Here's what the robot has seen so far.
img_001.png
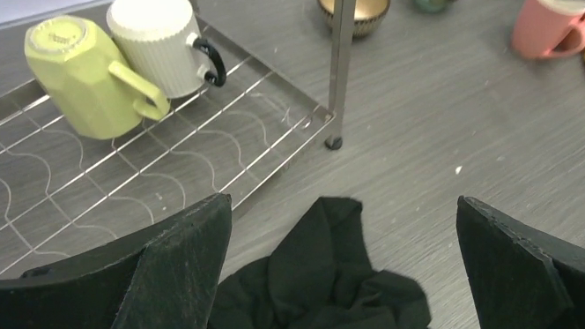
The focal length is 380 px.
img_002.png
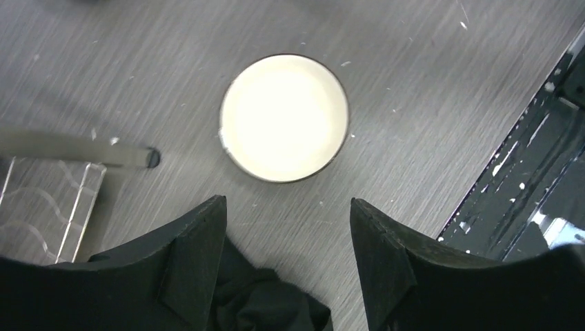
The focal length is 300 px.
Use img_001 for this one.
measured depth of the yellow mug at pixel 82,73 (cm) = 35.1
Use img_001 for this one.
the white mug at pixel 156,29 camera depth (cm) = 38.8
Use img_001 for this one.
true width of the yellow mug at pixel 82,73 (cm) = 8.4
